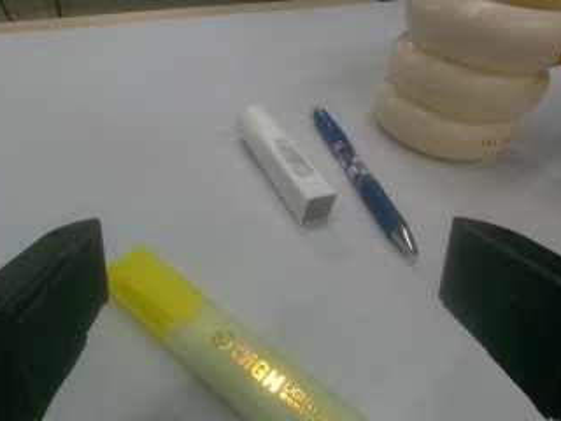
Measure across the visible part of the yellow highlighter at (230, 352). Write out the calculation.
True size: about 2.3 cm
Opposite edges: (207, 383), (248, 330)
Size in the image = sqrt((248 - 207)^2 + (383 - 330)^2) = 67 px
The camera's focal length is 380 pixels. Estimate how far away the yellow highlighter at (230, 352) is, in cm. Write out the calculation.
Distance from the camera = focal length * true size / size in the image = 380 * 2.3 / 67 = 13.0 cm
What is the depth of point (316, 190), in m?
0.20
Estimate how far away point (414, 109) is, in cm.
25.7
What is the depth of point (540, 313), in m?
0.07
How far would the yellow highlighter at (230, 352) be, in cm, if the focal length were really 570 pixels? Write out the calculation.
Distance from the camera = focal length * true size / size in the image = 570 * 2.3 / 67 = 19.6 cm
